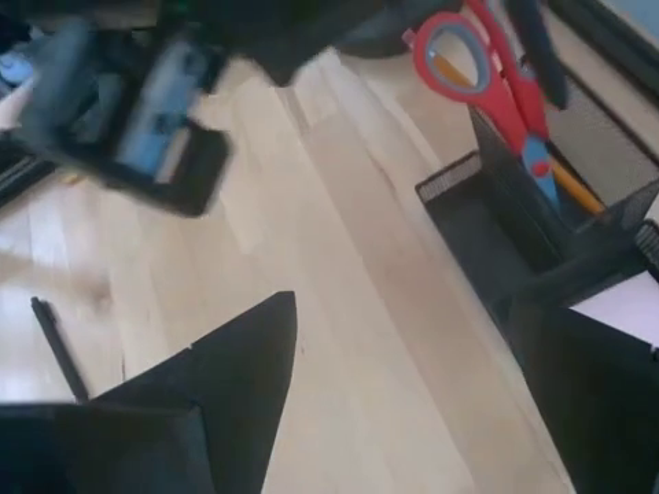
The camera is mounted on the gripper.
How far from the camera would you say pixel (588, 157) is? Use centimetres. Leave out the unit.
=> 26.1
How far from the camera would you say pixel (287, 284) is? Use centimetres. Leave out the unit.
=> 37.2
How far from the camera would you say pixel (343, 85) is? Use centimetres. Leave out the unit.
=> 42.4
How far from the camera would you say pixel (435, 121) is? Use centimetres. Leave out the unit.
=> 37.0
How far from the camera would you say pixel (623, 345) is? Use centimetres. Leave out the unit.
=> 7.3
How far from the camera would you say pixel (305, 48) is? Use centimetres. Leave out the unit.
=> 14.9
